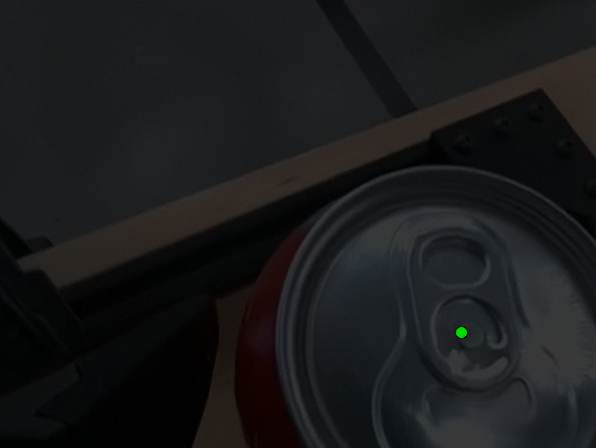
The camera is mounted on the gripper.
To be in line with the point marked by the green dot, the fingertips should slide 0.5 cm right.
